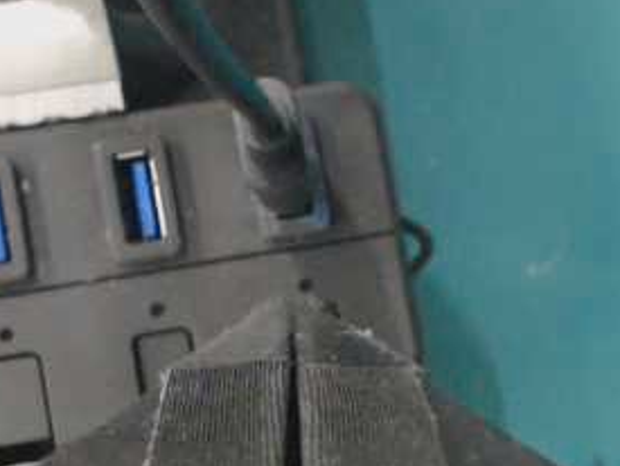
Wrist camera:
Distance between the spot at (537, 433) and the USB at pixel (276, 167) please
Report lengths in mm. A rough figure will do. Write numbers in words. Answer: One hundred one millimetres.
depth of the USB at pixel (276, 167)
Report lengths in mm. A rough figure will do. Write numbers in words. Answer: One hundred seventy-five millimetres.
Give me the depth of the spot at (618, 214). Report lengths in mm. A rough figure will do. Write numbers in words. Answer: Two hundred sixty-four millimetres.
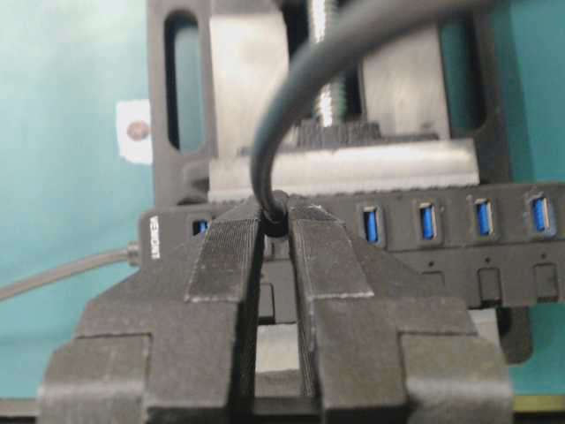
Distance between the spot at (513, 187) and the hub at pixel (459, 231) please
Report lengths in mm. A rough figure will do. Write numbers in words. Answer: Twenty-six millimetres.
depth of the hub at pixel (459, 231)
Report lengths in mm. A rough figure will do. Write numbers in words. Answer: Two hundred nine millimetres.
Give me the depth of the spot at (455, 104). Report lengths in mm. A rough figure will do. Write numbers in words. Answer: Two hundred seventy-four millimetres.
